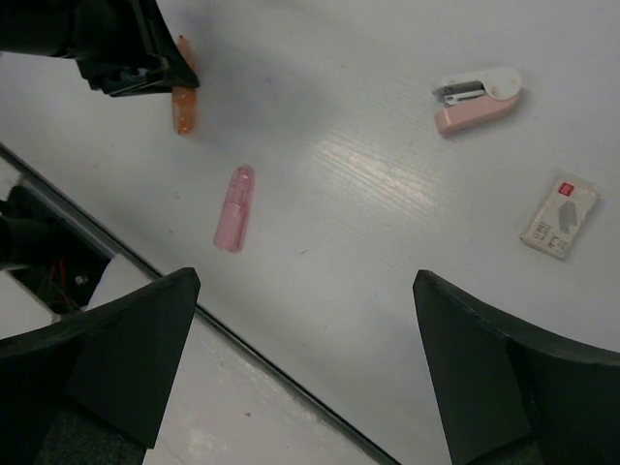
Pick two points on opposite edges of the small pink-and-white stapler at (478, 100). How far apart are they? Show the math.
Physical size ≈ 4.0 cm
Edge pixels: (469, 73), (485, 122)
Size in the image = √((485 − 469)² + (122 − 73)²) = 52 px
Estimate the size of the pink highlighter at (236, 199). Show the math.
Physical size ≈ 8.7 cm
Edge pixels: (226, 250), (243, 166)
Size in the image = √((243 − 226)² + (250 − 166)²) = 86 px
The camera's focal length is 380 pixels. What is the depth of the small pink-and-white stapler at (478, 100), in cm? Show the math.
Depth = focal length × physical size ÷ size in the image = 380 × 4.0 ÷ 52 = 29.2 cm
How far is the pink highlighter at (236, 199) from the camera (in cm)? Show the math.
Depth = focal length × physical size ÷ size in the image = 380 × 8.7 ÷ 86 = 38.4 cm
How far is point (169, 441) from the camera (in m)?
0.41
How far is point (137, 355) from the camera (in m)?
0.10
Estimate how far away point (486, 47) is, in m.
0.31
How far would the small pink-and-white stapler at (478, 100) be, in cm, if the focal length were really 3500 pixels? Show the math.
Depth = focal length × physical size ÷ size in the image = 3500 × 4.0 ÷ 52 = 269.2 cm
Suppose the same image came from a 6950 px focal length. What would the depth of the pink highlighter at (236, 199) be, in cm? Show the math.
Depth = focal length × physical size ÷ size in the image = 6950 × 8.7 ÷ 86 = 703.1 cm
